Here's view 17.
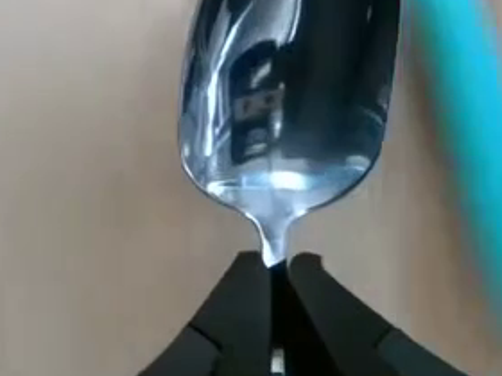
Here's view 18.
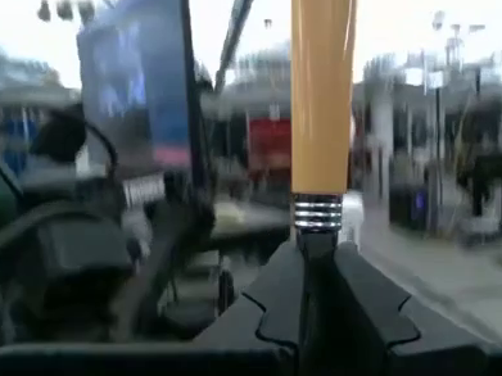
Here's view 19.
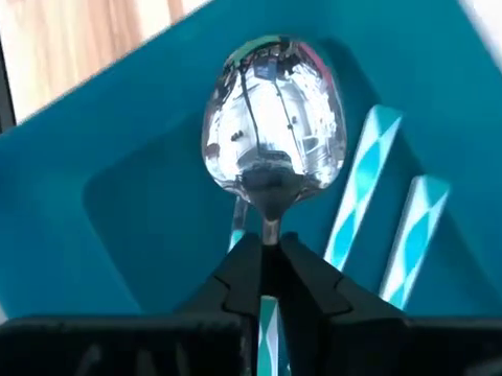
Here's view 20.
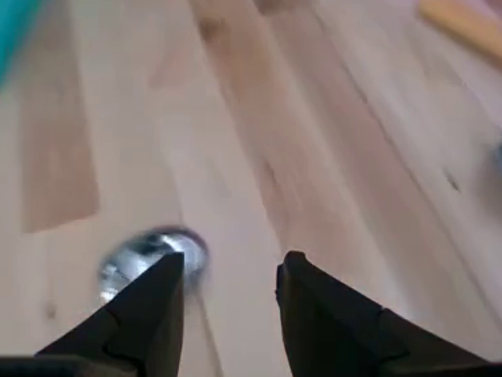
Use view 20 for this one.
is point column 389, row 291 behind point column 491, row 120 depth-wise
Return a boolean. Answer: false
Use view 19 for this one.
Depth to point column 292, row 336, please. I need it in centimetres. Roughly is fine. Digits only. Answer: 8
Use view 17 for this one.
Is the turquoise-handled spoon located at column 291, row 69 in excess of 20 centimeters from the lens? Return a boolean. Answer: false
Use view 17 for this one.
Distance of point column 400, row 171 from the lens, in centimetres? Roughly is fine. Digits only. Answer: 13
